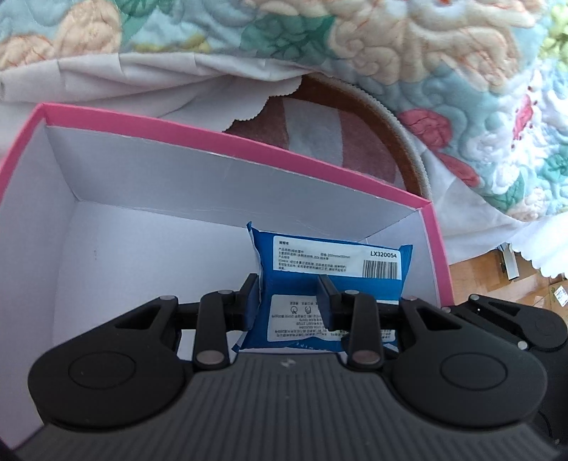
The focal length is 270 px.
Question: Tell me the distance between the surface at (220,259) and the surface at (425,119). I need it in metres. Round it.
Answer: Around 0.19 meters.

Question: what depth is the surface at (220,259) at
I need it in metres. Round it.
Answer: Roughly 0.21 meters from the viewpoint.

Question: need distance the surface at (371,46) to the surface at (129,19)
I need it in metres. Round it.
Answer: Looks like 0.15 meters.

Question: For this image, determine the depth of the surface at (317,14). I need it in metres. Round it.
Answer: Approximately 0.11 meters.

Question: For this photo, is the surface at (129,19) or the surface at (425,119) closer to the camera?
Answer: Pretty sure it's the surface at (129,19).

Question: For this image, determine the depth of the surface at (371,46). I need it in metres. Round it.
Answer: Somewhere near 0.12 meters.

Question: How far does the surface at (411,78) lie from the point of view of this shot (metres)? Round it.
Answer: 0.13 meters from the camera.

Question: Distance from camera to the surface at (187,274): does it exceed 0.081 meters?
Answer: yes

